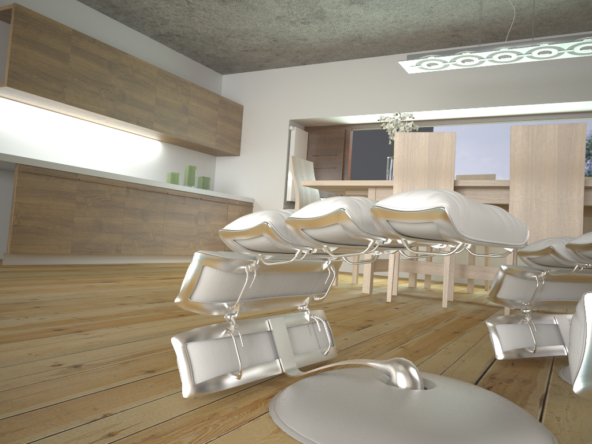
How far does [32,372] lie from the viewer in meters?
1.15

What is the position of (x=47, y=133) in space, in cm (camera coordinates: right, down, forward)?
(-225, -66, 463)

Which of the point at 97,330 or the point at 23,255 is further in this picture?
the point at 23,255

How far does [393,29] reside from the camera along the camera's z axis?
5.04 metres

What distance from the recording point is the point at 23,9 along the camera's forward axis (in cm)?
402

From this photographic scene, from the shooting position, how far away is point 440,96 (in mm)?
5412

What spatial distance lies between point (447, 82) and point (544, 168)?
115 inches

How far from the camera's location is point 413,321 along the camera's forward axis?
233 cm

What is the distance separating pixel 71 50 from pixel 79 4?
2.58 ft

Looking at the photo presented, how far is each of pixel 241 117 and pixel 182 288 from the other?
5.75 m

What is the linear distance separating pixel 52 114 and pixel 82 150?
443 mm

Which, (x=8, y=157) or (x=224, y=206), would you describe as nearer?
(x=8, y=157)

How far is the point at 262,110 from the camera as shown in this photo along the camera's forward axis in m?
6.50

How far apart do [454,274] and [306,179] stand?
5.01ft

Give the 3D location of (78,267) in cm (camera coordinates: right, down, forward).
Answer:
(-167, 47, 394)

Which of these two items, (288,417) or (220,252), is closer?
(288,417)

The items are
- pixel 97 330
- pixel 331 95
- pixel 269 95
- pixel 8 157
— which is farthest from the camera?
pixel 269 95

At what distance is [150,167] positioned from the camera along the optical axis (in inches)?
226

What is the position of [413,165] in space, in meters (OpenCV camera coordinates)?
(0.70, -0.25, 3.07)

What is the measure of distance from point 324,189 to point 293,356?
2721 mm

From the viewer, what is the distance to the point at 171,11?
498cm

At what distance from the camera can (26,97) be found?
166 inches

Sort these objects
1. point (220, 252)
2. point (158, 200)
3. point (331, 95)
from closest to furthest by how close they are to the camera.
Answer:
point (220, 252) < point (158, 200) < point (331, 95)
